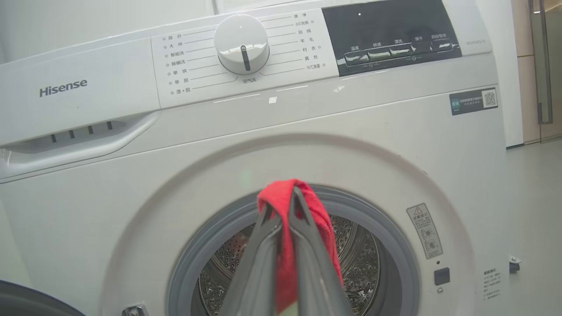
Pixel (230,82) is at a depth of 8 inches.
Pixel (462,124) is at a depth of 9 inches.
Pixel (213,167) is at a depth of 9 inches.
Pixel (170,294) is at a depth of 9 inches.
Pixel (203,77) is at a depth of 8 inches.
